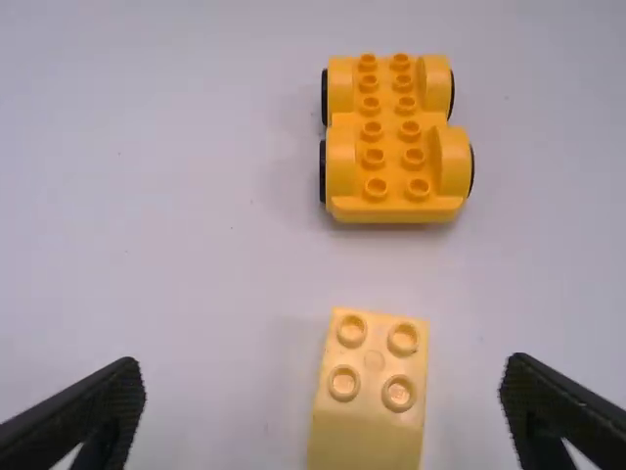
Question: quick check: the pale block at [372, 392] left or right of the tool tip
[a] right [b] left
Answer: [a]

